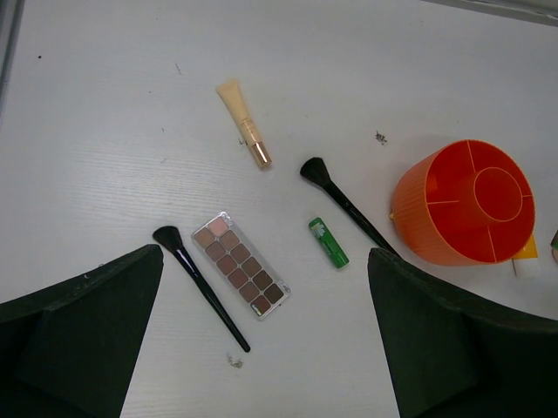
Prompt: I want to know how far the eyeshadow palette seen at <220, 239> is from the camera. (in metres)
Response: 0.409m.

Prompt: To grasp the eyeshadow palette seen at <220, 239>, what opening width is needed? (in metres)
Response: 0.050m wide.

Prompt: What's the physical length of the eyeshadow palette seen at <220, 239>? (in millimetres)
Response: My estimate is 130mm.

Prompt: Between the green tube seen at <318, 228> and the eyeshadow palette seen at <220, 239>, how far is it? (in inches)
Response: My estimate is 4.8in.

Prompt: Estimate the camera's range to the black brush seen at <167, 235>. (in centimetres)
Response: The depth is 39.2cm.

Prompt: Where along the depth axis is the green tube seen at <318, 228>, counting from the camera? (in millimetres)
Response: It's about 424mm away.

